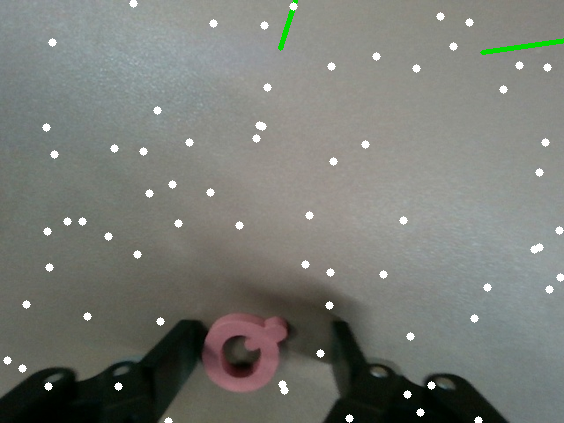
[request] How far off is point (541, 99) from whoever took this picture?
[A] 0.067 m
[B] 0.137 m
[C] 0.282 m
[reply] [B] 0.137 m
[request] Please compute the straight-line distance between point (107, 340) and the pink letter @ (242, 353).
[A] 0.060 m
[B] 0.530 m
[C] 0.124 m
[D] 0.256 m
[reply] [A] 0.060 m
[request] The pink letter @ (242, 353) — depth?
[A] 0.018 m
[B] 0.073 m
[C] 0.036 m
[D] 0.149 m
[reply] [D] 0.149 m
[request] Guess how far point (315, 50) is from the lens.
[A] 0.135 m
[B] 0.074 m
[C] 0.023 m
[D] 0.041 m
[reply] [A] 0.135 m
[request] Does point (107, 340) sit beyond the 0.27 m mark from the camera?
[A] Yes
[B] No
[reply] [B] No
